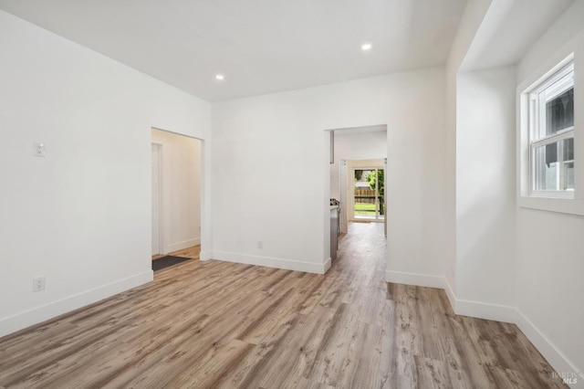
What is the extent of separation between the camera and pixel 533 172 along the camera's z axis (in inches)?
85.4

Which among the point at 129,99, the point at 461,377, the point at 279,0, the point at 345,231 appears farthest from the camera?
the point at 345,231

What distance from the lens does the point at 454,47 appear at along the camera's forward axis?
262 centimetres

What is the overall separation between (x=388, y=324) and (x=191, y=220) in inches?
185

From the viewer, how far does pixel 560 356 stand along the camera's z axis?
1678 millimetres

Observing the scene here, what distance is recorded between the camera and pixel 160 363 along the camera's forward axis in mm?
1830

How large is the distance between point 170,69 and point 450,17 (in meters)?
3.26

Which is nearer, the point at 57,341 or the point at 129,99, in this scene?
the point at 57,341

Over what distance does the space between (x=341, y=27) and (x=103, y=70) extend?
2.78 m

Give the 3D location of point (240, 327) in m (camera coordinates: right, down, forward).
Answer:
(-0.48, 1.23, 2.33)

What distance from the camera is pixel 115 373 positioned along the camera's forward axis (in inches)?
68.6

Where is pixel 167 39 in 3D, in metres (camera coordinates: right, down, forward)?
(-1.33, -1.65, 2.69)

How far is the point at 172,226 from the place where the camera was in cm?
528

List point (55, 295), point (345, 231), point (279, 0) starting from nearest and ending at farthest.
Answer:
point (279, 0)
point (55, 295)
point (345, 231)

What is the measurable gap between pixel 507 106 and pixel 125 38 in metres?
3.90

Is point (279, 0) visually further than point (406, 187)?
No

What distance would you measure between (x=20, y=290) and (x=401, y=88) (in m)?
4.71

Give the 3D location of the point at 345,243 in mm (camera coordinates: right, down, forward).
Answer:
(1270, 1161, 5992)

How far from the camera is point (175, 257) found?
4.82 metres

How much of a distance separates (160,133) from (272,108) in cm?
244

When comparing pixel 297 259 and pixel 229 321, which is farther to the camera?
pixel 297 259

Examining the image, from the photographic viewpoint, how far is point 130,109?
3.29 metres

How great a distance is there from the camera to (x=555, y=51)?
69.1 inches
